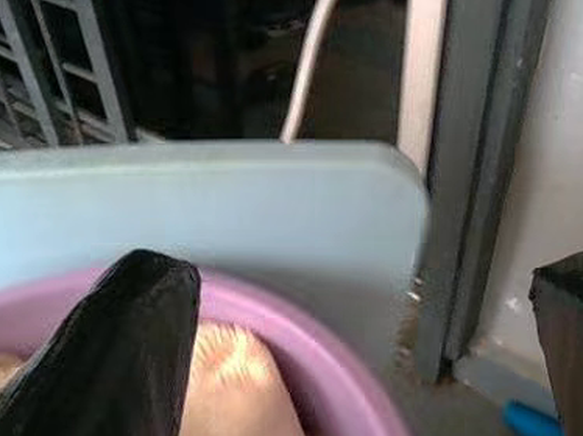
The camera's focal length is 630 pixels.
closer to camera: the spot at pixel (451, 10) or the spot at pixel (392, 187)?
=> The spot at pixel (392, 187).
